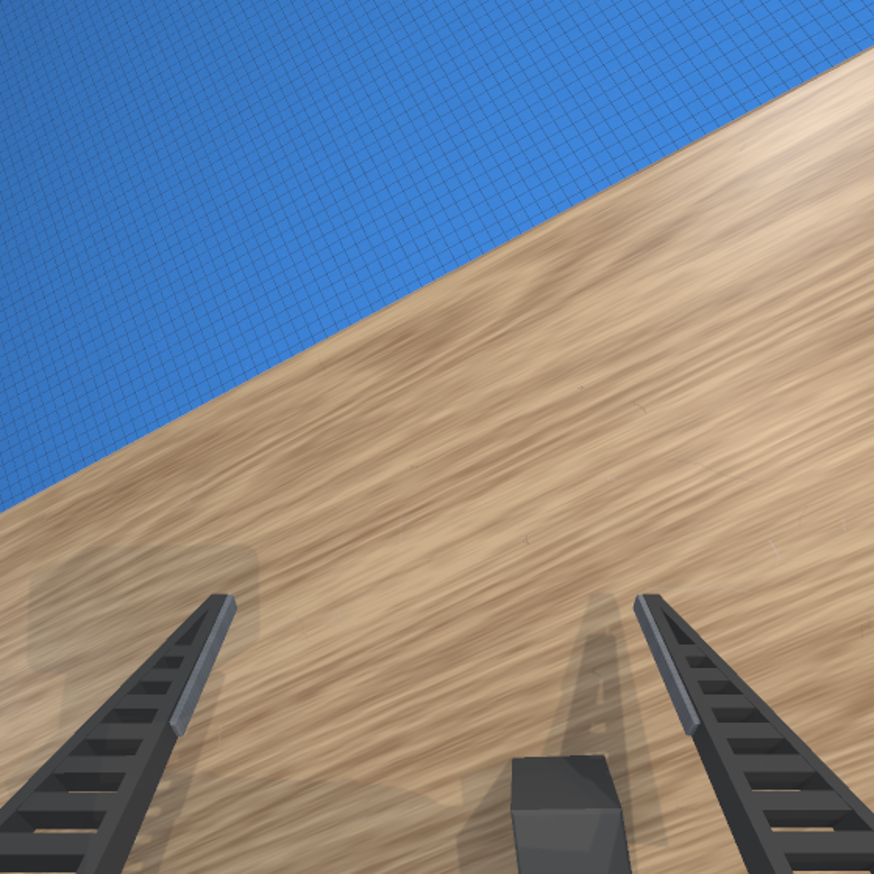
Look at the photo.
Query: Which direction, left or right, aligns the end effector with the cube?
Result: Right
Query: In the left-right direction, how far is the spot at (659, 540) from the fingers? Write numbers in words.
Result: Right six centimetres
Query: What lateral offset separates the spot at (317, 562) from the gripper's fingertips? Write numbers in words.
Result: Left four centimetres
